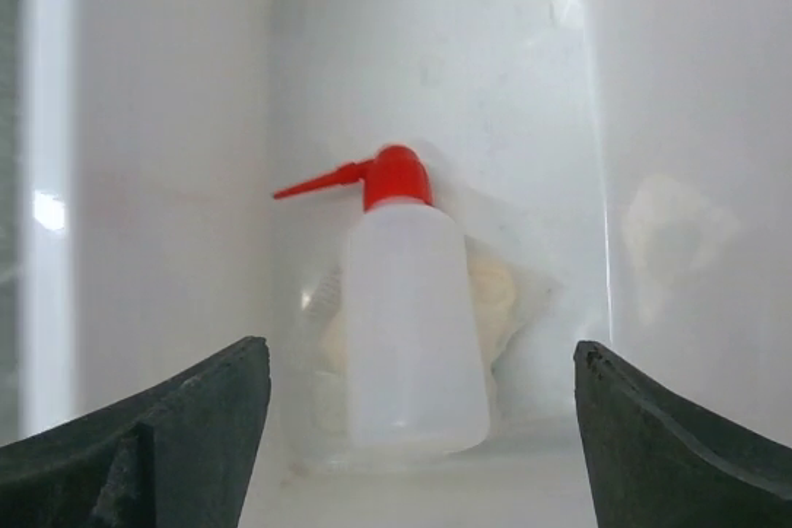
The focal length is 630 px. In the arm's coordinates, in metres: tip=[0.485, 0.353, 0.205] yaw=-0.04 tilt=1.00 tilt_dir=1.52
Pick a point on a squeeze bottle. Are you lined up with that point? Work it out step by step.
Squeeze bottle: pixel (416, 384)
Where the gripper would land, going straight down: (423, 354)
Gap right in the picture ≈ -0.003 m
Gap up in the picture ≈ -0.012 m
Picture right, in the arm's axes = (cos(yaw), sin(yaw)) = (cos(-0.04), sin(-0.04)) = (0.999, -0.040)
Picture up, in the arm's axes = (-sin(yaw), cos(yaw)) = (0.040, 0.999)
Move = gap right × picture right + gap up × picture up = -0.003 × (0.999, -0.040) + (-0.012) × (0.040, 0.999) = (-0.003, -0.012) m
New position = tip + move = (0.485, 0.353) + (-0.003, -0.012) = (0.482, 0.341) m
Distance to move = √((-0.003)² + (-0.012)²) = 0.012 m
Lined up (within 0.02 m)? 0.012 < 0.02, so yes
